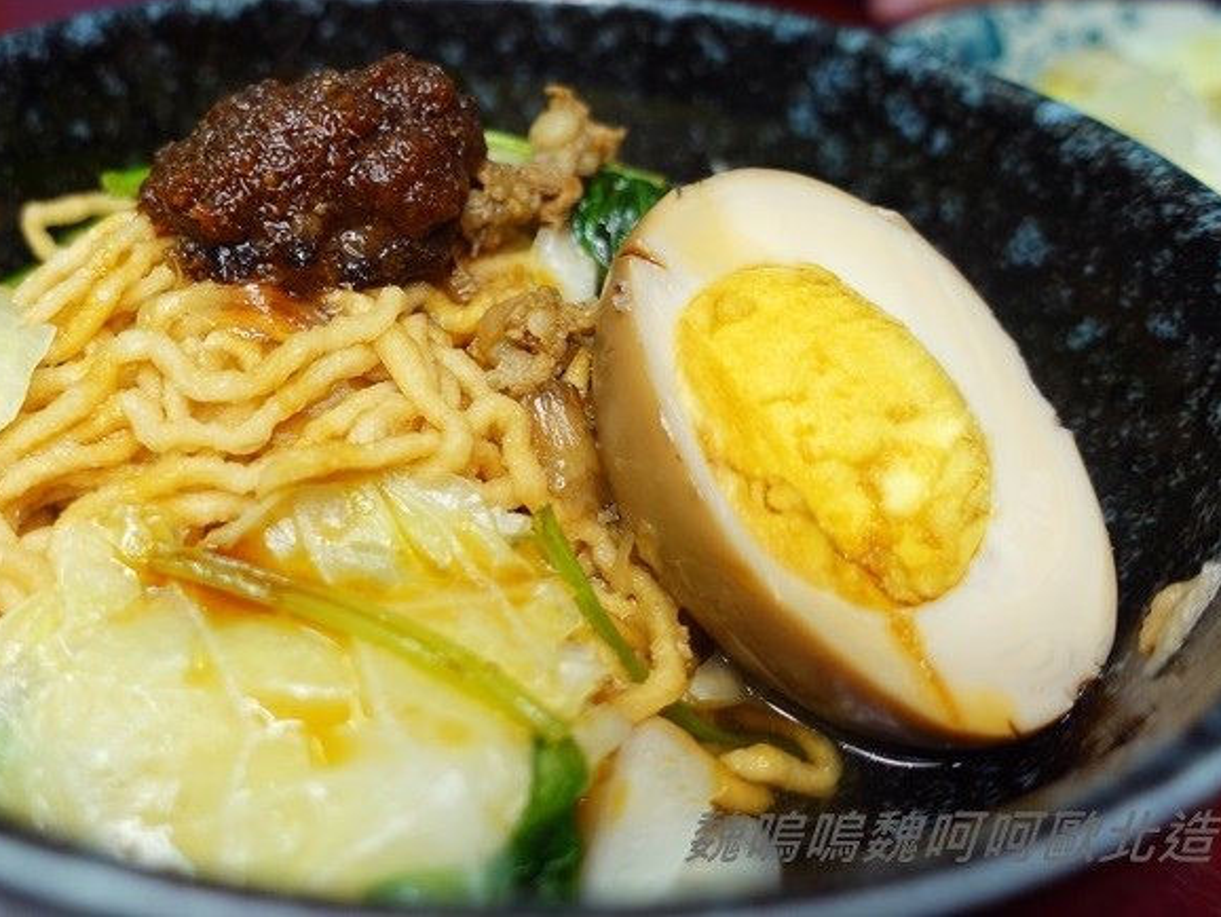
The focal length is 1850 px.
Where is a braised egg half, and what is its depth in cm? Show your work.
Position in the image: (848, 465)
Edge pixels: (653, 208), (1046, 723)
Span in the image = √((1046 - 653)² + (723 - 208)²) = 648 px
True span ≈ 5.5 cm
Distance from the camera = focal length × true span / span in the image = 1850 × 5.5 / 648 = 15.7 cm
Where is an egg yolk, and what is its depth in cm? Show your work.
Position in the image: (833, 434)
Edge pixels: (715, 282), (951, 586)
Span in the image = √((951 - 715)² + (586 - 282)²) = 385 px
True span ≈ 3.3 cm
Distance from the camera = focal length × true span / span in the image = 1850 × 3.3 / 385 = 15.9 cm
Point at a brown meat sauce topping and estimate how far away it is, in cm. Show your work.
Position in the image: (324, 180)
Edge pixels: (151, 214), (484, 151)
Span in the image = √((484 - 151)² + (214 - 151)²) = 339 px
True span ≈ 3.2 cm
Distance from the camera = focal length × true span / span in the image = 1850 × 3.2 / 339 = 17.5 cm
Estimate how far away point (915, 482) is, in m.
0.157
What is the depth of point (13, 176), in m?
0.201
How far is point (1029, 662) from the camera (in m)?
0.153
